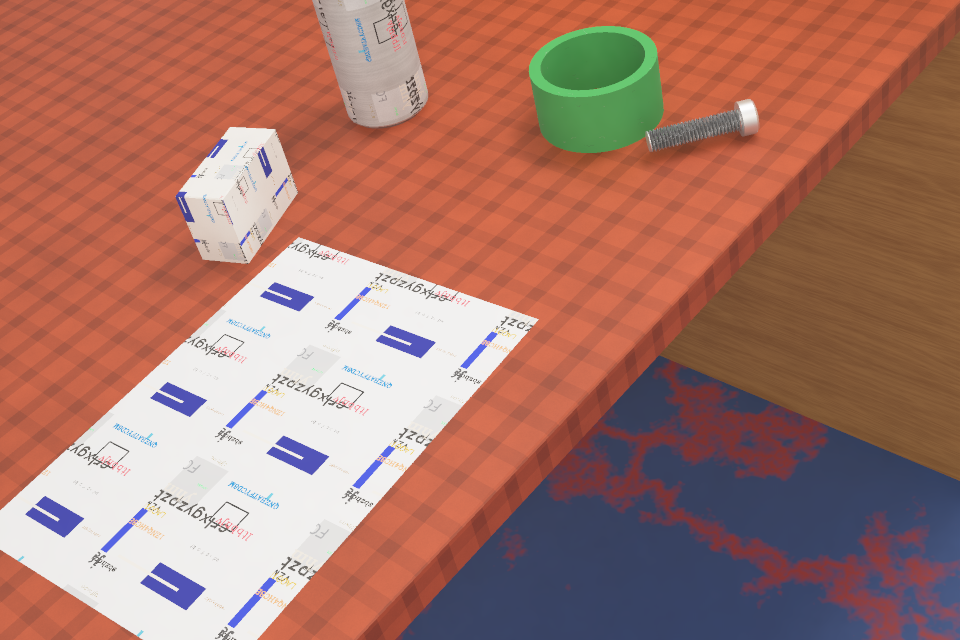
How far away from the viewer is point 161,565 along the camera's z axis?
0.73m

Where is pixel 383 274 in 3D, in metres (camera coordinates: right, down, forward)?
(-0.065, -0.031, 0.879)

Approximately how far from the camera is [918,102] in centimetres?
122.6

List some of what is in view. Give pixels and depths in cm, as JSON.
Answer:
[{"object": "bolt", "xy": [706, 127], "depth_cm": 90.5}, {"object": "box", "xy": [237, 194], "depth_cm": 89.5}]

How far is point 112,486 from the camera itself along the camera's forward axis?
78.1cm

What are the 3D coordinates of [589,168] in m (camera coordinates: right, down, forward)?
(0.078, -0.108, 0.923)

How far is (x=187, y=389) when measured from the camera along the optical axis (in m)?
0.83

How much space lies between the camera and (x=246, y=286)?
89.9cm

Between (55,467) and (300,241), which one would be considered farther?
(300,241)

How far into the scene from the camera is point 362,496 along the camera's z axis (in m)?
0.74

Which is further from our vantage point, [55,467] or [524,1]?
[524,1]

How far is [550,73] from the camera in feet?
3.17

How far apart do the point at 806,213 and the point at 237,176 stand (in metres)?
0.74

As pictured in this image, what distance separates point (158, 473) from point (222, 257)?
0.20 m

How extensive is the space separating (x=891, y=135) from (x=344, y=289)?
2.144 feet

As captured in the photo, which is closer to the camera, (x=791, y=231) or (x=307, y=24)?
(x=307, y=24)

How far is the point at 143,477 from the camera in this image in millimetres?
781

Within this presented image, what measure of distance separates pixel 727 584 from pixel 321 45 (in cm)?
77.1
